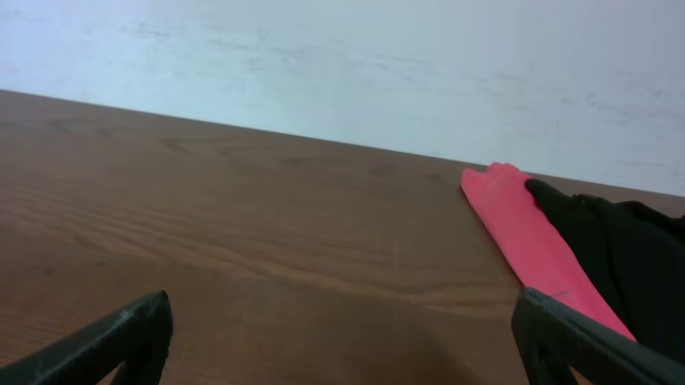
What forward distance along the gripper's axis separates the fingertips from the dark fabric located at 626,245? About 25.2 centimetres.
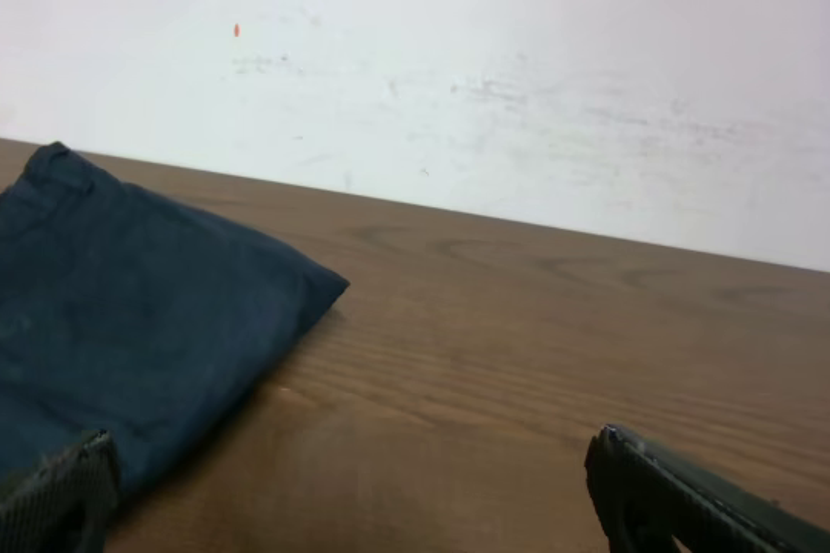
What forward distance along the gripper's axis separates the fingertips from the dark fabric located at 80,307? About 16.7 centimetres.
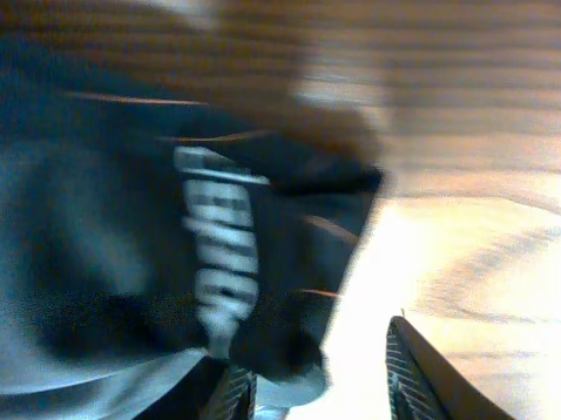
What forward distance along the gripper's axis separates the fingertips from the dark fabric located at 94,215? About 2.0 centimetres.
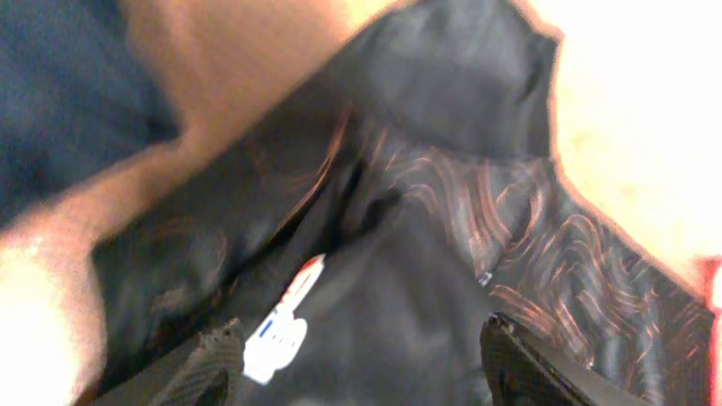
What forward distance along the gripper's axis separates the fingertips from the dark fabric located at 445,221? About 14.1 centimetres.
